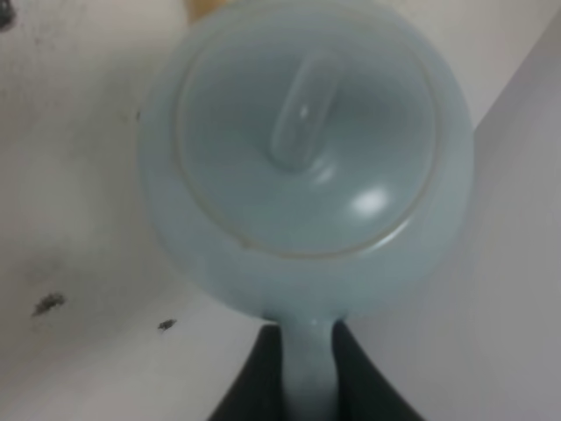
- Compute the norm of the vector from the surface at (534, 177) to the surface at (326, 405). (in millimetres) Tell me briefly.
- I get 392 mm.
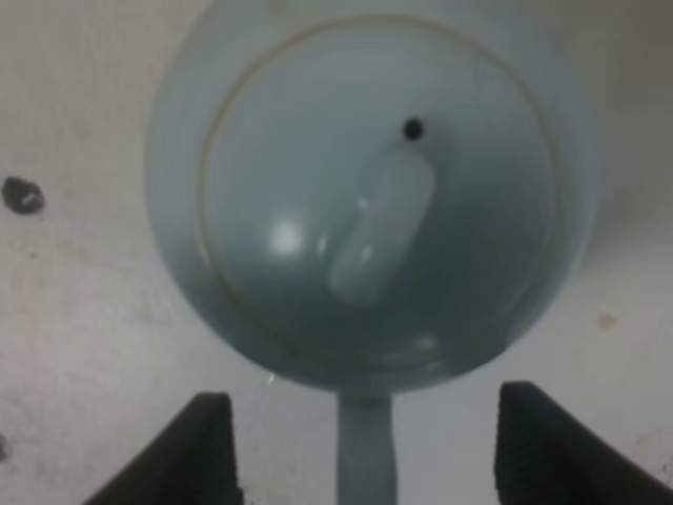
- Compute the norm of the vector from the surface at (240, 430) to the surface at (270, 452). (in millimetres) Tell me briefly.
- I get 11 mm.
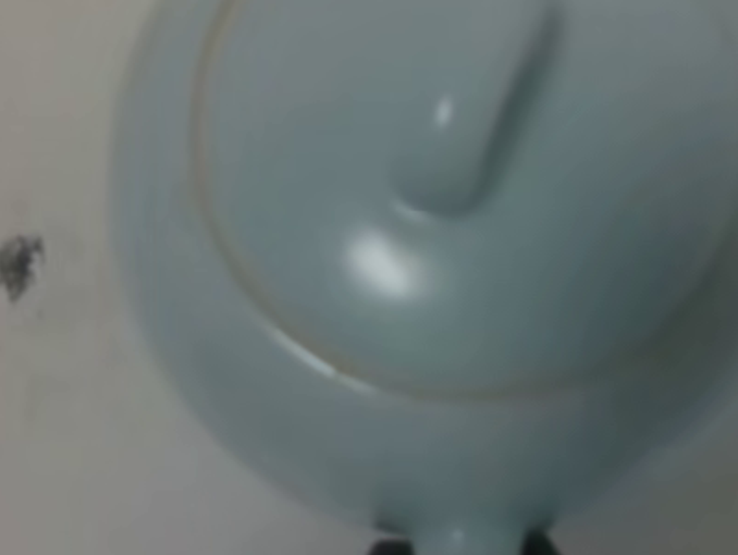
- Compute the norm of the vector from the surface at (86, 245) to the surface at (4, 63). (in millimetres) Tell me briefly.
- I get 38 mm.
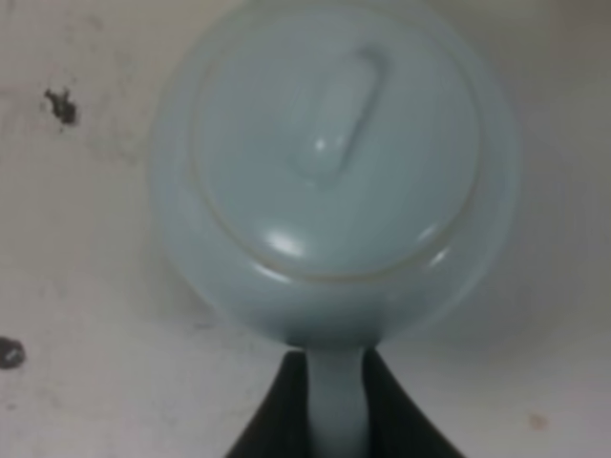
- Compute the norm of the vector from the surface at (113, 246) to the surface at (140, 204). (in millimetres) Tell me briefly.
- I get 15 mm.
